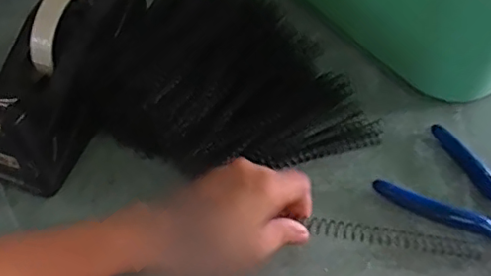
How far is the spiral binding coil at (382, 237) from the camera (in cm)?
40.4
